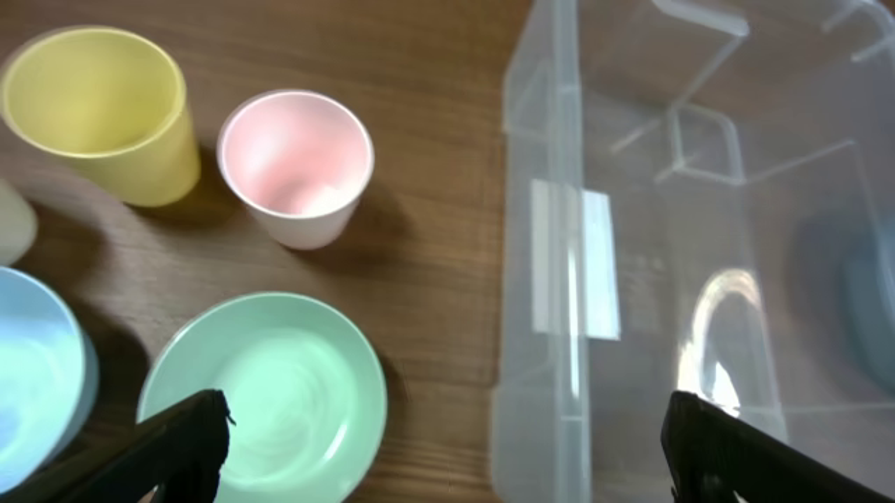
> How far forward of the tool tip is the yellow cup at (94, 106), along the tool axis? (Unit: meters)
0.20 m
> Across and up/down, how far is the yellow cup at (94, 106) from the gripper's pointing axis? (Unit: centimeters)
21 cm left, 3 cm up
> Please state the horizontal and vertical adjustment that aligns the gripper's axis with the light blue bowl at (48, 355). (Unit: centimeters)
22 cm left, 9 cm down
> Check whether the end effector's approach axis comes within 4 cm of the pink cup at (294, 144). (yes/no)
no
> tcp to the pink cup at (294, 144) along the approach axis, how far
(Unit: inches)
8 in
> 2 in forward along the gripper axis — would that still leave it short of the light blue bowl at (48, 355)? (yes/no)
yes
